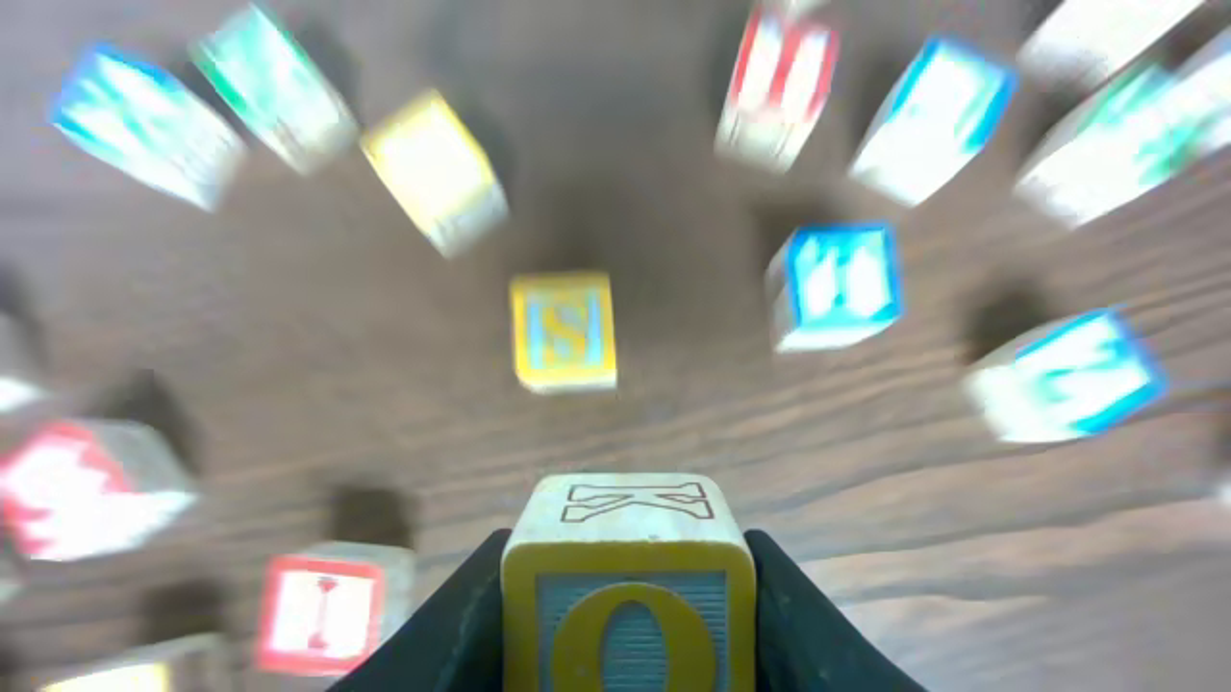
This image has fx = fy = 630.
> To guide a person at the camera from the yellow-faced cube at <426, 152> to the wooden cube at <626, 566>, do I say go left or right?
right
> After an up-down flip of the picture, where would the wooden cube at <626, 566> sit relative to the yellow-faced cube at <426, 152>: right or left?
right
